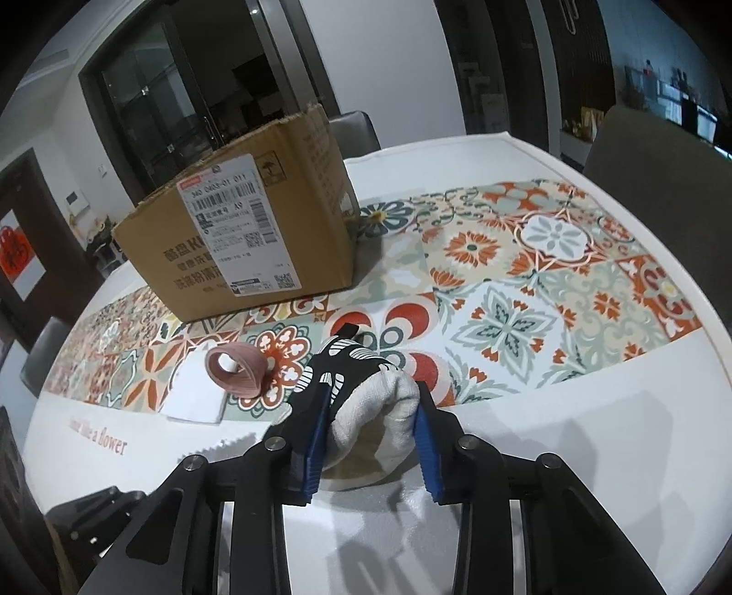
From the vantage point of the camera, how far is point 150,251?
0.21 metres

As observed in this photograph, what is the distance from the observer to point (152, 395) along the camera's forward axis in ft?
0.75

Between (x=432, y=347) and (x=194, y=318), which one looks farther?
(x=194, y=318)

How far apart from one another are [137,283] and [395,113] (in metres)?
1.28

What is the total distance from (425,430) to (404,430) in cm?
2.0

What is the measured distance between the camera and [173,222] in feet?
0.62

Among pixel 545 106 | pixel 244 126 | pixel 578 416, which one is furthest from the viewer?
pixel 244 126

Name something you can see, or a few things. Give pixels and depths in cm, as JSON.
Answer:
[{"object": "mitt", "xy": [348, 362], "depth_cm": 11.7}, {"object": "patterned runner", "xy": [526, 284], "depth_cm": 20.0}]

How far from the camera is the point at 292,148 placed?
0.16 m

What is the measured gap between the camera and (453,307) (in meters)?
0.20

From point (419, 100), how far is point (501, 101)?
2.29 metres

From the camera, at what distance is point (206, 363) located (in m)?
0.19

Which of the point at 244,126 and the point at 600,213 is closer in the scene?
the point at 600,213

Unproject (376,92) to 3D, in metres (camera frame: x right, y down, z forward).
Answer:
(0.032, -1.052, 1.029)

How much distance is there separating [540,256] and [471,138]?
1.451 feet

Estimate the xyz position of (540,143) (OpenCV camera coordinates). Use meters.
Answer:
(1.703, -1.726, 2.053)

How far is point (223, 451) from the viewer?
0.555 ft

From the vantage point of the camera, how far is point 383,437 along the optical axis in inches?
4.36
